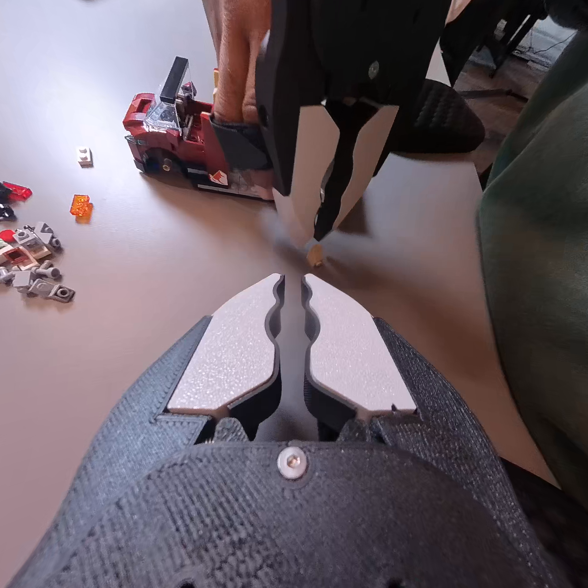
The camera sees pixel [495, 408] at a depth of 17.9cm.
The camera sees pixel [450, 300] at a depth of 21.2cm.
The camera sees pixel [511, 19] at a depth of 241.8cm.
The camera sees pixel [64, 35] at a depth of 24.5cm.
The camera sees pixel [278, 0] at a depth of 8.0cm.
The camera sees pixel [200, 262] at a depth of 17.7cm.
